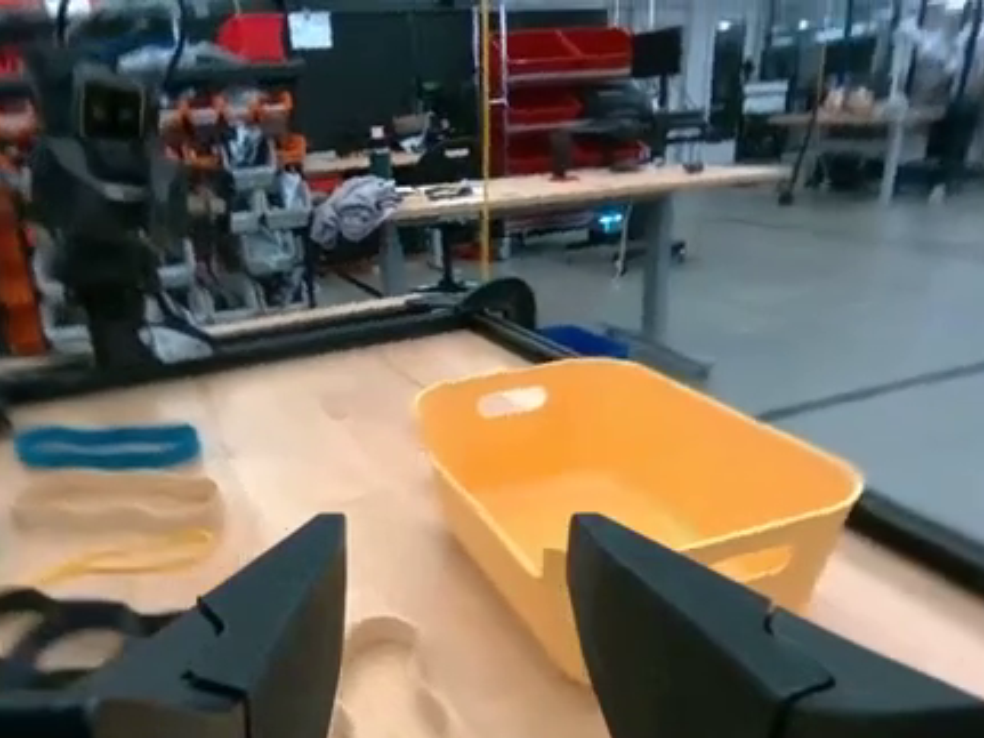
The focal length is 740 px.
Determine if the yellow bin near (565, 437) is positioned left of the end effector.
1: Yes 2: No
2
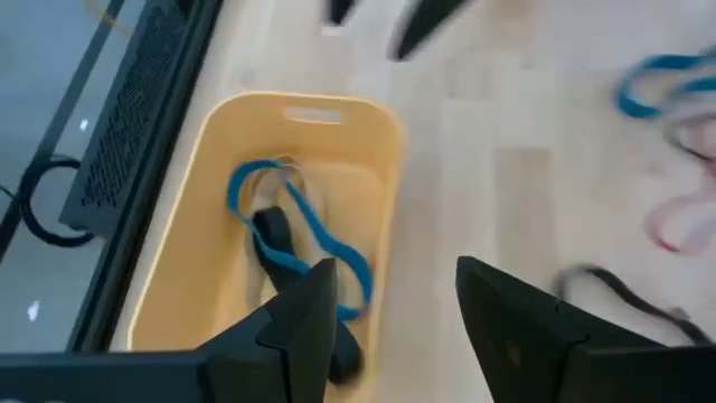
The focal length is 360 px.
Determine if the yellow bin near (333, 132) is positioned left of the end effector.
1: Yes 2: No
1
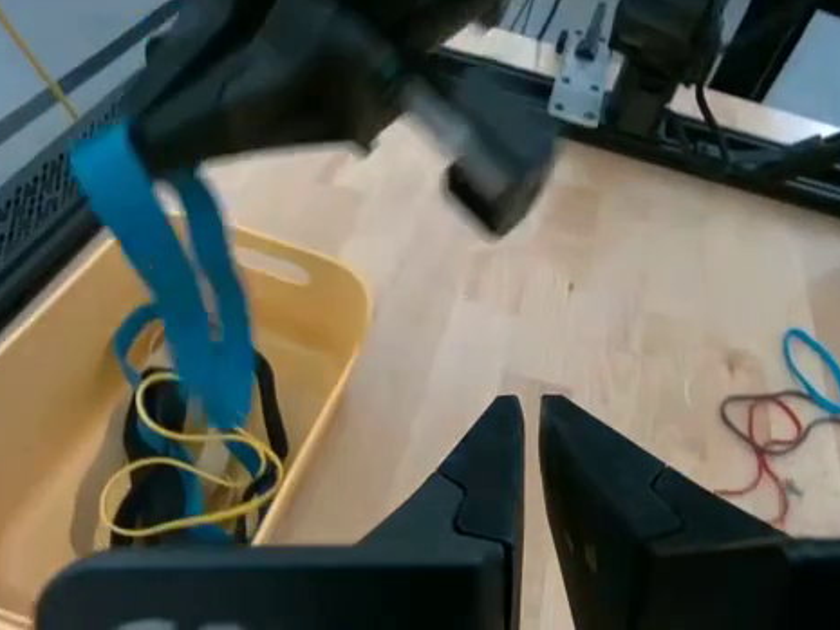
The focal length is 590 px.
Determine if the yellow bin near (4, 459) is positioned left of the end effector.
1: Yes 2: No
1
